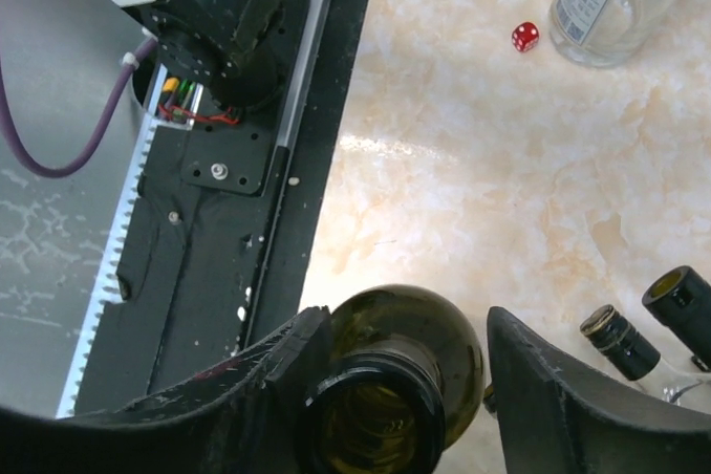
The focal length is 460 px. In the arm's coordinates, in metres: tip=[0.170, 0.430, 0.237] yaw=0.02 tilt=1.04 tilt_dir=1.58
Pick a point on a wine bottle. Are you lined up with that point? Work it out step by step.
Wine bottle: pixel (681, 301)
Spot straight below the gripper: (405, 319)
Gap right in the picture ≈ 0.132 m
Gap up in the picture ≈ 0.010 m
Picture right, in the arm's axes = (cos(yaw), sin(yaw)) = (cos(0.02), sin(0.02)) = (1.000, 0.020)
Picture up, in the arm's axes = (-sin(yaw), cos(yaw)) = (-0.020, 1.000)
Move = gap right × picture right + gap up × picture up = 0.132 × (1.000, 0.020) + 0.010 × (-0.020, 1.000) = (0.132, 0.013) m
Target = tip + move = (0.170, 0.430) + (0.132, 0.013) = (0.302, 0.443) m
Distance to move = √(0.132² + 0.013²) = 0.133 m
Lined up (within 0.02 m)? 0.133 ≥ 0.02, so no
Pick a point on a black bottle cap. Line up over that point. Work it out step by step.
Black bottle cap: pixel (610, 332)
Spot straight below the gripper: (405, 319)
Gap right in the picture ≈ 0.139 m
Gap up in the picture ≈ -0.005 m
Picture right, in the arm's axes = (cos(yaw), sin(yaw)) = (cos(0.02), sin(0.02)) = (1.000, 0.020)
Picture up, in the arm's axes = (-sin(yaw), cos(yaw)) = (-0.020, 1.000)
Move = gap right × picture right + gap up × picture up = 0.139 × (1.000, 0.020) + (-0.005) × (-0.020, 1.000) = (0.139, -0.002) m
Target = tip + move = (0.170, 0.430) + (0.139, -0.002) = (0.309, 0.428) m
Distance to move = √(0.139² + (-0.002)²) = 0.139 m
Already lined up (within 0.02 m)? 0.139 ≥ 0.02, so no
